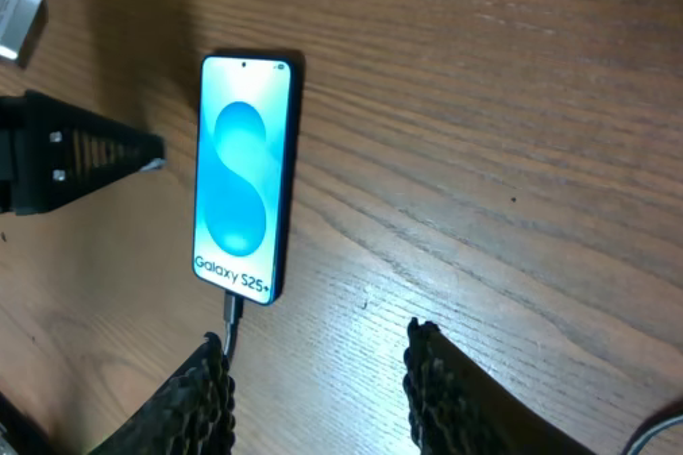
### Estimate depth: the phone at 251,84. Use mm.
266 mm

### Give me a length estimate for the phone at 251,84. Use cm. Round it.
15 cm

